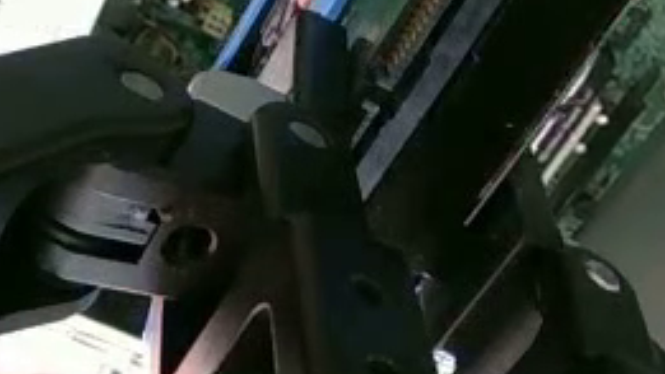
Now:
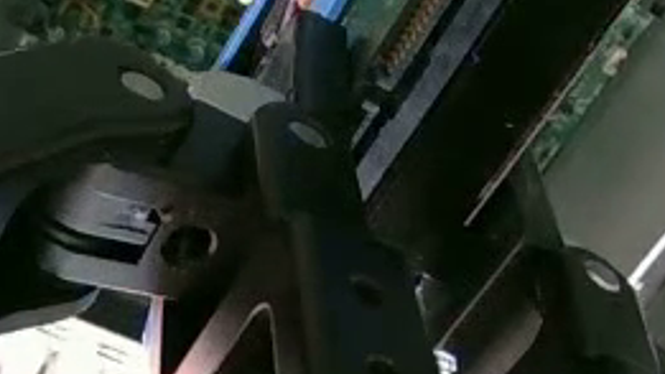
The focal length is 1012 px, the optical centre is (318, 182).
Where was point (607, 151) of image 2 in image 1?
out of view
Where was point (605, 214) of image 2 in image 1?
out of view
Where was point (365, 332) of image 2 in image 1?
on the gripper
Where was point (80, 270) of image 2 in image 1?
on the gripper
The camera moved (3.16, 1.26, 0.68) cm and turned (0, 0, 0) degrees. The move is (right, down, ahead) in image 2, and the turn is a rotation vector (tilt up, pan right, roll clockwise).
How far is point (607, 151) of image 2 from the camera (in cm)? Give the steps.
In image 1: out of view, so can't triangulate
Depth by eye ≈ 44.9 cm
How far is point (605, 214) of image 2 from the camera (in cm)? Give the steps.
In image 1: out of view, so can't triangulate
Depth by eye ≈ 42.2 cm
